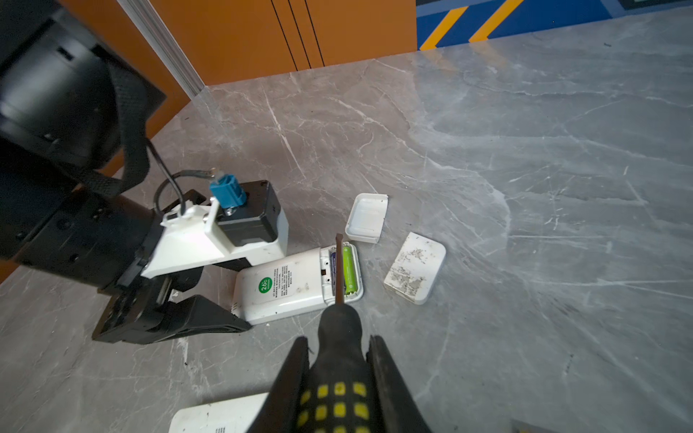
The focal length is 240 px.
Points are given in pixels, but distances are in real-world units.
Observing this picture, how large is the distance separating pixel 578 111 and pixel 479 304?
0.248 m

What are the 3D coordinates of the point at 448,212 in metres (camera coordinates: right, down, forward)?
(0.111, 0.003, 0.246)

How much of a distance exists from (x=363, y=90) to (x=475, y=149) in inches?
9.22

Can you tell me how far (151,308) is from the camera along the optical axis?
0.496 ft

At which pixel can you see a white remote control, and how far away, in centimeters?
(285,285), 23.0 centimeters

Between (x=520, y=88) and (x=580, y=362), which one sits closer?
(x=580, y=362)

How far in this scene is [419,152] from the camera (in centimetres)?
30.7

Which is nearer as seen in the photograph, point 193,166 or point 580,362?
point 580,362

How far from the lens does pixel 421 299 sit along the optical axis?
197 mm

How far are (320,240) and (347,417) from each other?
216 millimetres

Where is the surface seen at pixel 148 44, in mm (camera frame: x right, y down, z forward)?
(-472, -384, 604)

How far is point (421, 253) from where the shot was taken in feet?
0.715

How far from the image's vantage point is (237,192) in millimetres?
142

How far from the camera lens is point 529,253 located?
202 millimetres

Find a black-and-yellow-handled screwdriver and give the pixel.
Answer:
[339,329]

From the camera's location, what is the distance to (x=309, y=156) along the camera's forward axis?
1.214 ft

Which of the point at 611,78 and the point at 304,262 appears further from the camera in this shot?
the point at 611,78

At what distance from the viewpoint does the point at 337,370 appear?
68 mm

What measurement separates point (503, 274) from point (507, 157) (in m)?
0.131
